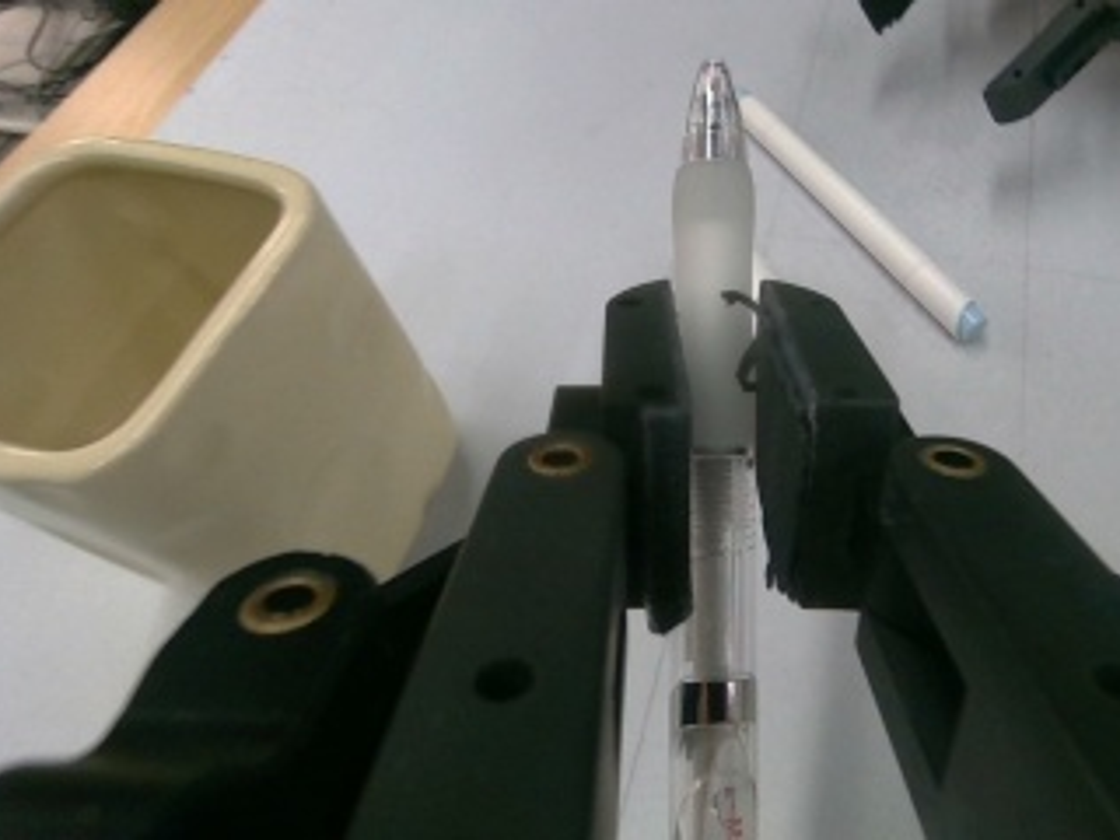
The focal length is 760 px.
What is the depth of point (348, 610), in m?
0.063
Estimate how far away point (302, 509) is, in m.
0.176
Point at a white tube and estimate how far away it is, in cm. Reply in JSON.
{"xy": [880, 236], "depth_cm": 26.5}
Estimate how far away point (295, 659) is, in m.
0.058
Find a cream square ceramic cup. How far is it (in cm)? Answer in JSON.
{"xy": [180, 393], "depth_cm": 13.7}
